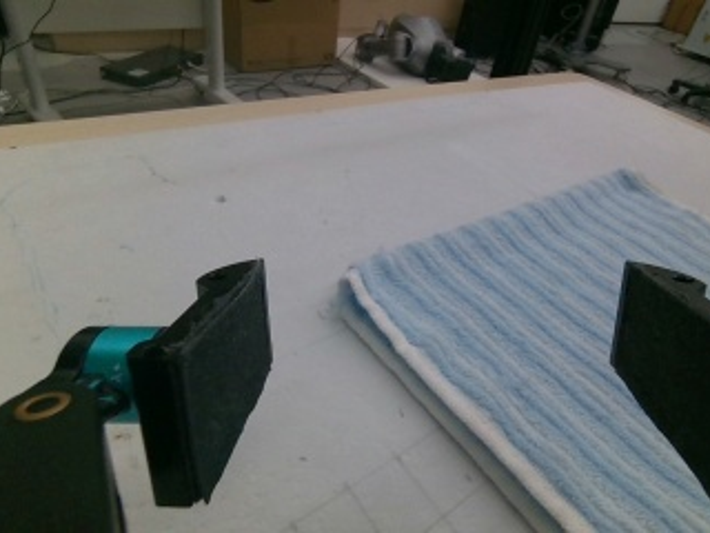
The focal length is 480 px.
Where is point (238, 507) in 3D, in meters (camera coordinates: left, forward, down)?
(0.034, 0.145, 0.071)

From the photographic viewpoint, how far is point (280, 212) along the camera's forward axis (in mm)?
269

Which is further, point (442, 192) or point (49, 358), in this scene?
point (442, 192)

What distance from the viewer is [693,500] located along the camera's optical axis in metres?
0.158

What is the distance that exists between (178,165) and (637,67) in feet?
12.649

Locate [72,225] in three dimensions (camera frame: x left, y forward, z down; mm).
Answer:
(133, 238, -19)

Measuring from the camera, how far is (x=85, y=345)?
0.077 m

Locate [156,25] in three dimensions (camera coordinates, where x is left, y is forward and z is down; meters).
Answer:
(0.675, 1.701, -0.825)

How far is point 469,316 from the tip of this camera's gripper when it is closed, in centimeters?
11.4

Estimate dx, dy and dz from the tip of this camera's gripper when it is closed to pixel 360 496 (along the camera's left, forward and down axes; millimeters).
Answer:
(17, 38, 64)

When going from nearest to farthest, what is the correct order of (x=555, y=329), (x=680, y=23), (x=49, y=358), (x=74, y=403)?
(x=74, y=403)
(x=49, y=358)
(x=555, y=329)
(x=680, y=23)

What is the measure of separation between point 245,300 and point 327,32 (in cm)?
255.2

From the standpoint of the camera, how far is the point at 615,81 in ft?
9.746

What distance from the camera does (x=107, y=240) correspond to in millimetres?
233

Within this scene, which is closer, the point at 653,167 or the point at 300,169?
the point at 300,169

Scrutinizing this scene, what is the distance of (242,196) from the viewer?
0.905 feet

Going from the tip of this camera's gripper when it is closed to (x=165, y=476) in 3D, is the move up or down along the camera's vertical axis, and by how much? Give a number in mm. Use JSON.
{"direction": "down", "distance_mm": 22}

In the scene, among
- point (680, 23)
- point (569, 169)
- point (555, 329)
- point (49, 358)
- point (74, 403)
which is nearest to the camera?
point (74, 403)

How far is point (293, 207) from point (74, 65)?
7.383ft

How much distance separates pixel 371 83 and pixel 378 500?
2.401m

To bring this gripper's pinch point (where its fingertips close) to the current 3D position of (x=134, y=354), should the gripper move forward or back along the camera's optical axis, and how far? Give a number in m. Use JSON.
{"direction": "back", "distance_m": 0.046}

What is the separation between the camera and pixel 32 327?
7.44 inches

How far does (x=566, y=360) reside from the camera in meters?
0.205

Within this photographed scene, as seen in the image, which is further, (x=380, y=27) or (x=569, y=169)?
(x=380, y=27)

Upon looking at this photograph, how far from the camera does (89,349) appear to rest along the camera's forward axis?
0.251 feet

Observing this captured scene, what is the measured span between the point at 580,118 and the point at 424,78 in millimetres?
2117

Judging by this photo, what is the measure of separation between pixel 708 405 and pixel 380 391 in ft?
0.408
